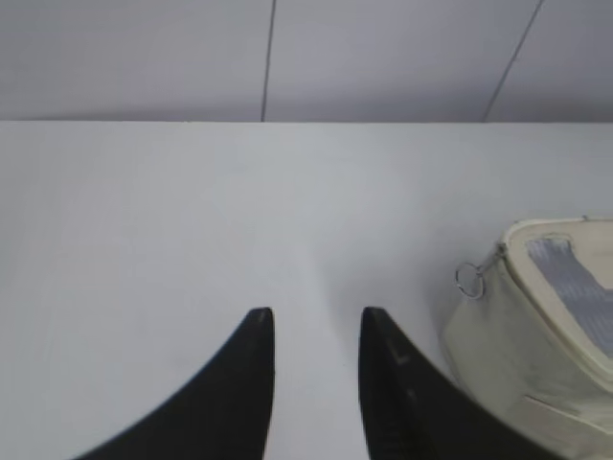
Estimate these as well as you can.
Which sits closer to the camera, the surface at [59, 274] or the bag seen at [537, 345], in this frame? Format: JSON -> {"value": "bag seen at [537, 345]"}
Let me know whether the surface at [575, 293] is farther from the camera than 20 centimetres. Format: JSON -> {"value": true}
